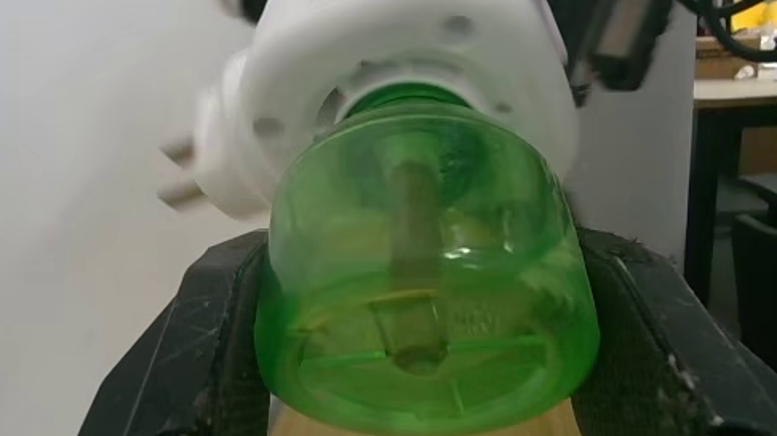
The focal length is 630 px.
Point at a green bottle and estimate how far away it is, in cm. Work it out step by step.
Pixel: (427, 310)
Opposite edges: (269, 241), (589, 287)
Apparent size = √((589 - 269)² + (287 - 241)²) = 323 px
True size ≈ 3.9 cm
Distance = focal length × true size / apparent size = 630 × 3.9 / 323 = 7.6 cm
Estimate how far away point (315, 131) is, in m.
0.105
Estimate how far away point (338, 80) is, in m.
0.098
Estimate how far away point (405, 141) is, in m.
0.078
